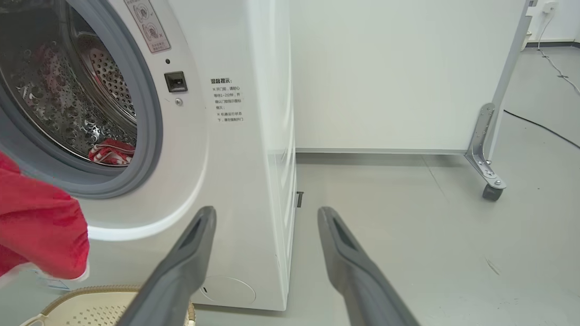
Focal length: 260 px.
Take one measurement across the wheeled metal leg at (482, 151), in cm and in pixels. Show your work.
True size ~ 23.6 cm
Opposite edges: (478, 118), (489, 199)
Size in pixels = sqrt((489 - 478)**2 + (199 - 118)**2) = 82 px
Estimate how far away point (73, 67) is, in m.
0.61
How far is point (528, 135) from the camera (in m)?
0.95
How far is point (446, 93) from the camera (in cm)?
70.8
